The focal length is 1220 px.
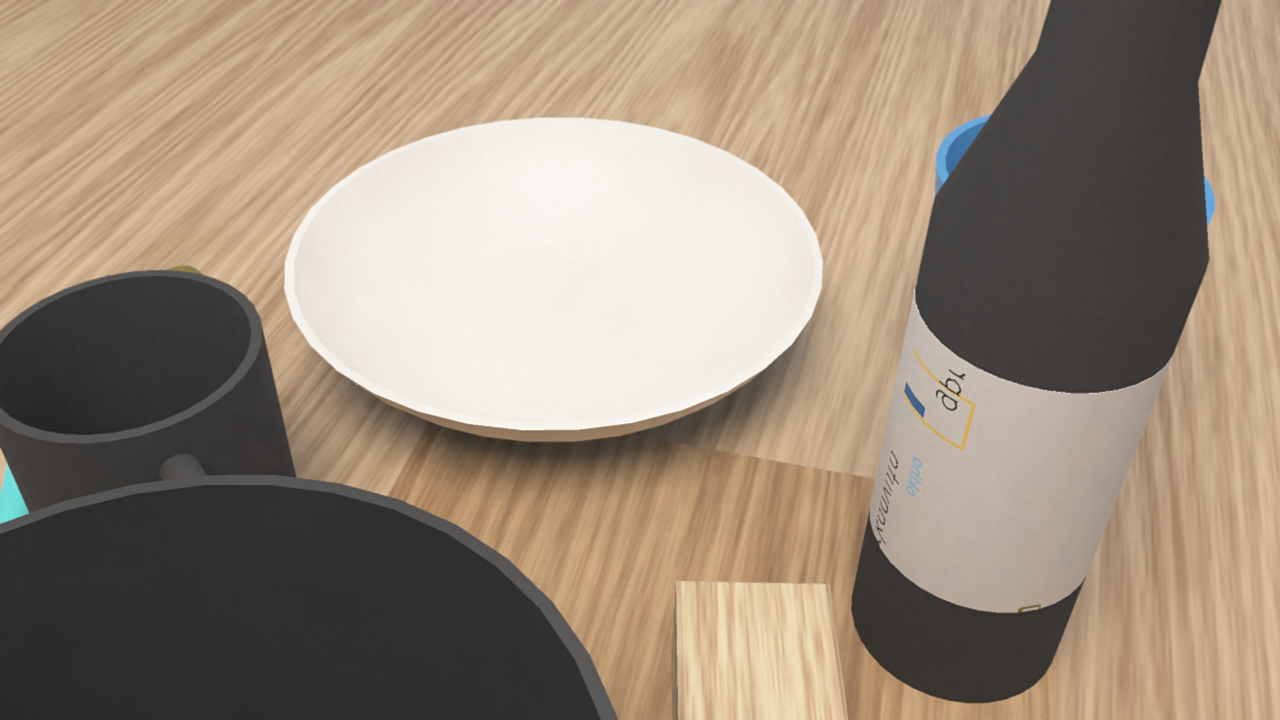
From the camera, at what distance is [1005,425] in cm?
27.5

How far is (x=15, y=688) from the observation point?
10.87 inches

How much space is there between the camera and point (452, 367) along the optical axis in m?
0.44

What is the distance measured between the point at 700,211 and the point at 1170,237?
0.846ft

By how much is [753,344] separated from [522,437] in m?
0.10

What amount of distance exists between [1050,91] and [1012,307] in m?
0.04

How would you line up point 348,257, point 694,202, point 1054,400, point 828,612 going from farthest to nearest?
point 694,202, point 348,257, point 828,612, point 1054,400

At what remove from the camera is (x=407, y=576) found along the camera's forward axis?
0.27 metres

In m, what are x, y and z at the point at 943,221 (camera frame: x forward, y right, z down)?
(0.269, 0.067, -0.030)

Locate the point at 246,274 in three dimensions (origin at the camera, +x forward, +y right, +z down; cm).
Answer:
(48.6, -15.6, -3.4)

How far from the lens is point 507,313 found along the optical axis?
1.515 feet

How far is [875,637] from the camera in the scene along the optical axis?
1.132ft

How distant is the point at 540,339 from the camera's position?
1.478 feet

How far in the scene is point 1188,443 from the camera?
0.42 m

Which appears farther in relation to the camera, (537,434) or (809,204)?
(809,204)

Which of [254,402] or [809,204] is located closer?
[254,402]

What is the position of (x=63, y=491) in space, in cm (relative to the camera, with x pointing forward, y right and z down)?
(31.3, -14.8, 3.4)

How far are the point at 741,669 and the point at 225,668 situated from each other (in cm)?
12.8

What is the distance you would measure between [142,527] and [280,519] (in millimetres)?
30

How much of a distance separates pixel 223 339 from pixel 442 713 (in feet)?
0.45

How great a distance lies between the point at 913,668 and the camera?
0.34 meters

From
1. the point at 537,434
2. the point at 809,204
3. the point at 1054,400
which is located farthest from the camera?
the point at 809,204
